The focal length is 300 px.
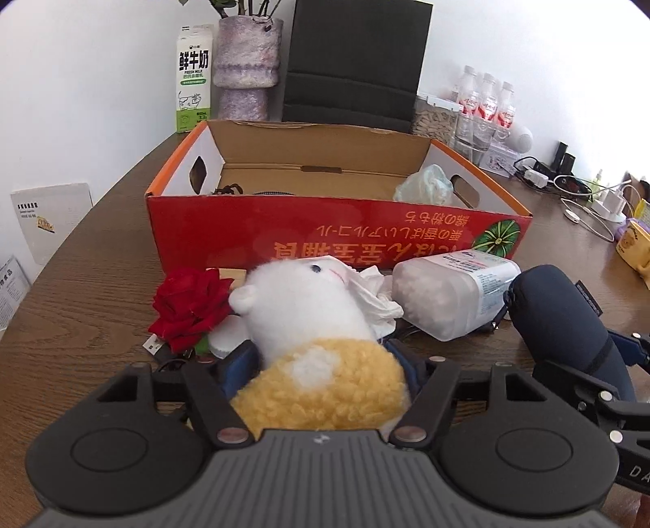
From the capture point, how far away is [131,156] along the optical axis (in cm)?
63.6

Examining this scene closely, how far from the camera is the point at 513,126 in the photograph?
0.607 metres

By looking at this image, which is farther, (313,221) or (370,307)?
(313,221)

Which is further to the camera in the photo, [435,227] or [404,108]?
[404,108]

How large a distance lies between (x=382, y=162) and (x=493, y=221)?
230 mm

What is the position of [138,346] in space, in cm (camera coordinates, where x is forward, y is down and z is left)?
(16.8, 4.9, 12.0)

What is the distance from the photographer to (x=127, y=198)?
310 millimetres

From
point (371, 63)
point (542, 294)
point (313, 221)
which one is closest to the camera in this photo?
point (542, 294)

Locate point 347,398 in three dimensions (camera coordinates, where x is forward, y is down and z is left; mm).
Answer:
(95, 42, -8)

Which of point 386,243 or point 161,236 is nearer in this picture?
point 161,236

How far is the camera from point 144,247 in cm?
24.4

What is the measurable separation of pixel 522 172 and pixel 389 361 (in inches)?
31.24

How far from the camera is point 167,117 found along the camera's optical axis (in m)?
0.588

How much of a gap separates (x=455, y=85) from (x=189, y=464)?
2.513 ft

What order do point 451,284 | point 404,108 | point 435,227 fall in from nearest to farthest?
1. point 451,284
2. point 435,227
3. point 404,108

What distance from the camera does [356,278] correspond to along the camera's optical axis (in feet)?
0.599

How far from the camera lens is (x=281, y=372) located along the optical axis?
4.11 inches

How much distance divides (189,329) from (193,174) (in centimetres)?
17.2

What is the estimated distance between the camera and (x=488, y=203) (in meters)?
0.299

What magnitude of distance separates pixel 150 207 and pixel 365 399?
172 millimetres

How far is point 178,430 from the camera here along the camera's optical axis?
56 millimetres

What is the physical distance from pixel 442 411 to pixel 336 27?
0.600 m

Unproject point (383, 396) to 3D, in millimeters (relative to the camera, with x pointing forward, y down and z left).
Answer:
(96, 43, -21)
